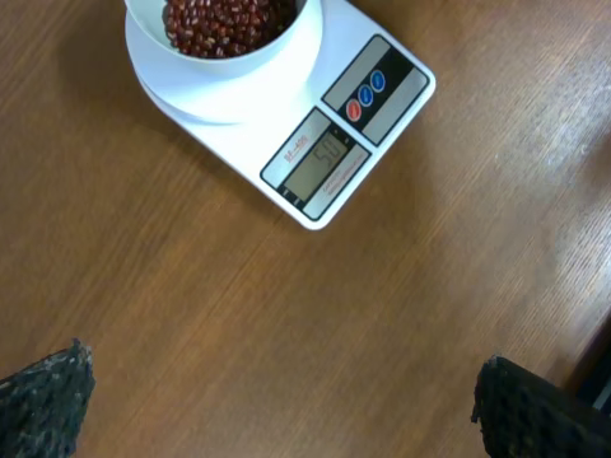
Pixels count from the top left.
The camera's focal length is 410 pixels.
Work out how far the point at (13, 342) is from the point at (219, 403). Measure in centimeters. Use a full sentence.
The point at (13, 342) and the point at (219, 403) sit about 16.8 centimeters from each other.
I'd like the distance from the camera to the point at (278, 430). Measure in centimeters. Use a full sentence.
The point at (278, 430) appears at a camera distance of 30.9 centimeters.
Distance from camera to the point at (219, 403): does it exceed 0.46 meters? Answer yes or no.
No.
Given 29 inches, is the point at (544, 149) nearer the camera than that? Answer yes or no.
Yes.
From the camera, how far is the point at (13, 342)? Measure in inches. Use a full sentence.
The point at (13, 342) is at a depth of 12.2 inches.
